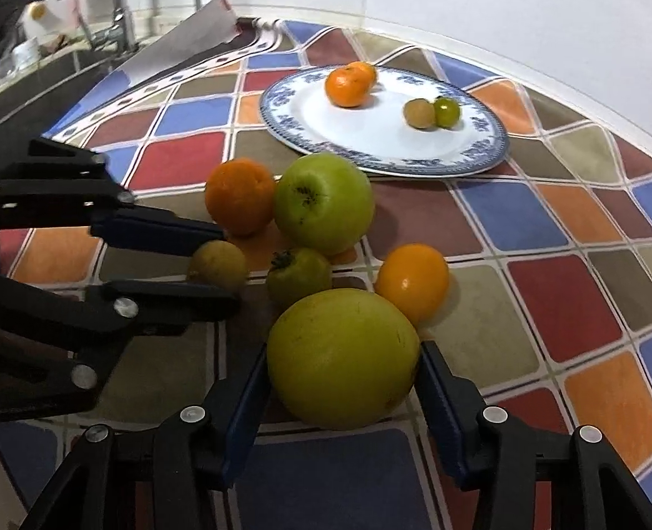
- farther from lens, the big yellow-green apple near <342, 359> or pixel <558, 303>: pixel <558, 303>
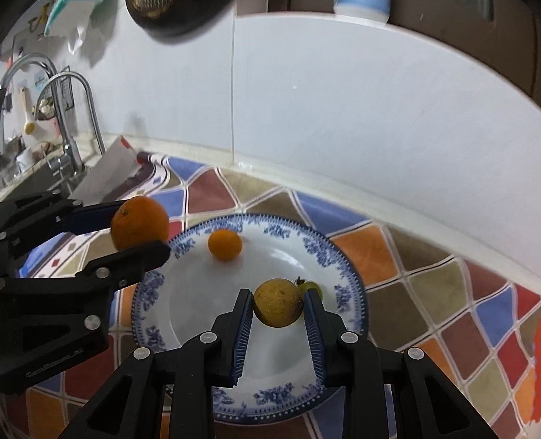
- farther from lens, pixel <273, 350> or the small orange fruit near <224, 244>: small orange fruit near <224, 244>
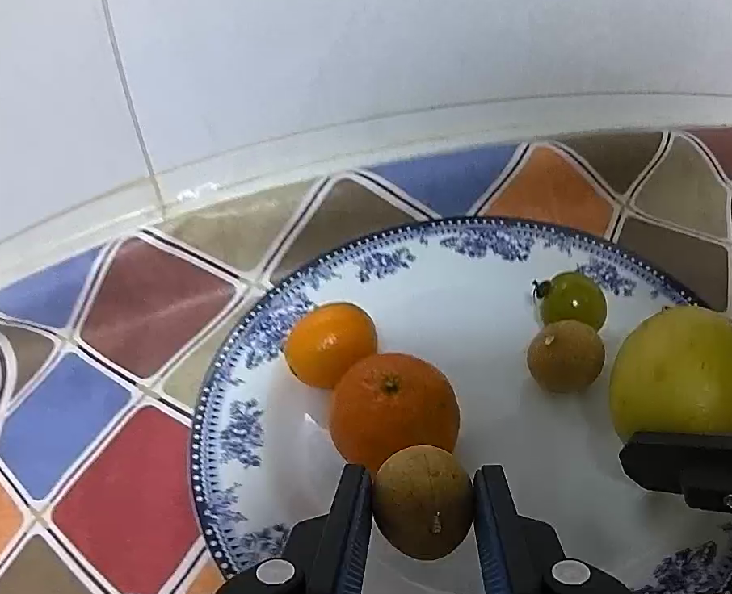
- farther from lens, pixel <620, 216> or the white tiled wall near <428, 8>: pixel <620, 216>
